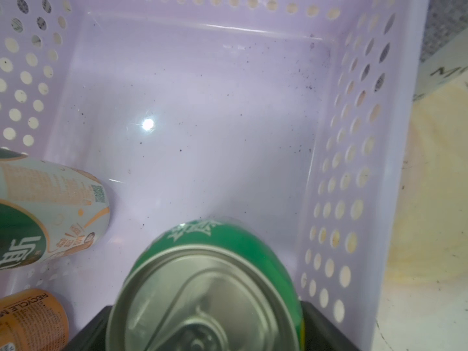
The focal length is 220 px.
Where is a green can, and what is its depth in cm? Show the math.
Pixel: (206, 321)
Edge pixels: (114, 304), (300, 304)
Span in the image = 300 - 114 = 186 px
Real span ≈ 5.8 cm
Depth = focal length × real span / span in the image = 220 × 5.8 / 186 = 6.9 cm
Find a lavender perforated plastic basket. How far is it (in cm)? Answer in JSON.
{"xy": [271, 88], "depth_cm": 18.3}
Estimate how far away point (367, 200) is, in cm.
9.5
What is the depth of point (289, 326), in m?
0.062
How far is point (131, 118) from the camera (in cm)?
19.8
